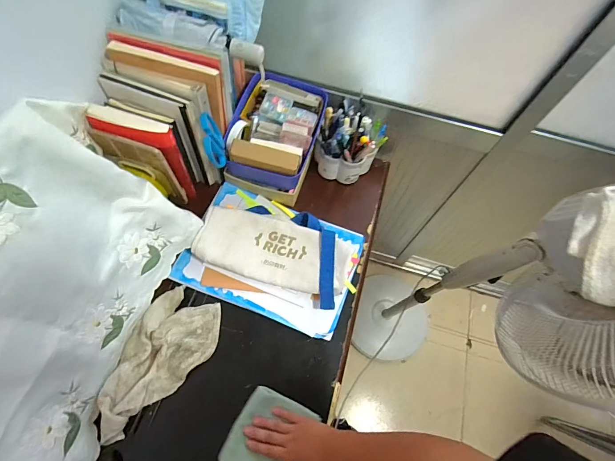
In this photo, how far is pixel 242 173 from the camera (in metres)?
0.768

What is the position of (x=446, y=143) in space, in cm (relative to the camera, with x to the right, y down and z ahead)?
(37.3, -23.4, 88.3)

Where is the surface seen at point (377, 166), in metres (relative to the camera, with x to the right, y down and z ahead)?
(0.190, -0.172, 0.892)

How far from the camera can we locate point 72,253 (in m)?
0.531

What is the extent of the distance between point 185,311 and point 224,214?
0.714 ft

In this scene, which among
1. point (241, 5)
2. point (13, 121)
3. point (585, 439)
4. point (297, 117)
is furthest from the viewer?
point (585, 439)

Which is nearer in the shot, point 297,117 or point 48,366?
point 48,366

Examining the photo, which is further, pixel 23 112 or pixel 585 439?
pixel 585 439

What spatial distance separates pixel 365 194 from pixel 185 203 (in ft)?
1.483

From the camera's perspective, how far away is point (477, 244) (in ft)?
4.111

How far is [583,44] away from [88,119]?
0.881 meters

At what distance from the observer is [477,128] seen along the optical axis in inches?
31.48

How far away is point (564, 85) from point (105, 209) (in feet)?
2.877

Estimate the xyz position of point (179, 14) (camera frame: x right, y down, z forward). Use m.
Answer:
(-0.240, -0.407, 0.621)

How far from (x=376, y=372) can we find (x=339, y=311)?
85.8cm

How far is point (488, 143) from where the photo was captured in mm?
815

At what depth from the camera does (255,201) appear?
2.675 feet

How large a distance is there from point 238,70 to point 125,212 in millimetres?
426

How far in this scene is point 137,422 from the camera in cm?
60.5

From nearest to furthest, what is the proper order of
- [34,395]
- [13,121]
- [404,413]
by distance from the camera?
[13,121] → [34,395] → [404,413]

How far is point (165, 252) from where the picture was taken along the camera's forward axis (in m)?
0.679

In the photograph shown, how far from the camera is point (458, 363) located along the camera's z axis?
4.679 ft
